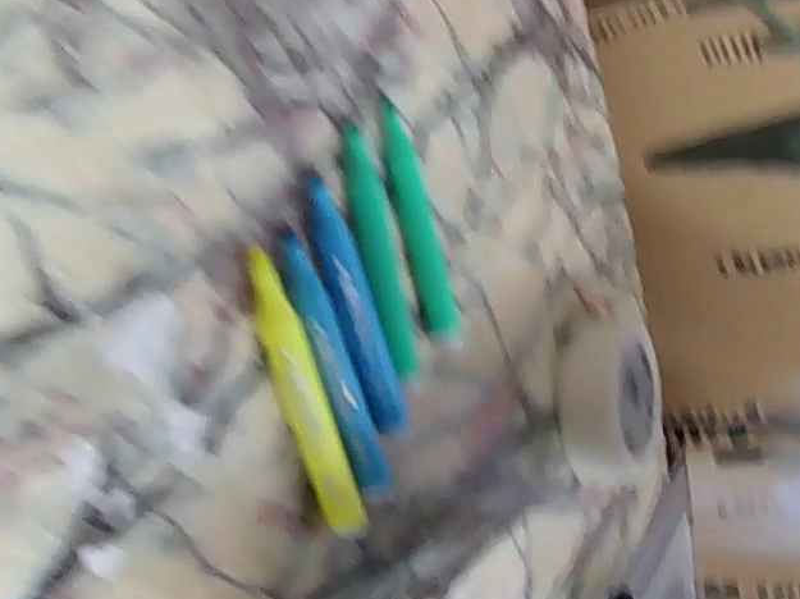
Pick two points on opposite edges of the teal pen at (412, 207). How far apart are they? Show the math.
Physical size ≈ 11.7 cm
Endpoints: (385, 100), (447, 338)
Size in pixels = √((447 - 385)² + (338 - 100)²) = 246 px
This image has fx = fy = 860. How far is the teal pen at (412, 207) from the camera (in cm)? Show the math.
Depth = focal length × physical size / size in pixels = 860 × 11.7 / 246 = 40.9 cm
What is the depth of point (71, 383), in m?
0.245
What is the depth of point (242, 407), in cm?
30.8
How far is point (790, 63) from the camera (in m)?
0.667
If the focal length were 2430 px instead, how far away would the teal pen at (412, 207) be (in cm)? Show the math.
Depth = focal length × physical size / size in pixels = 2430 × 11.7 / 246 = 115.6 cm
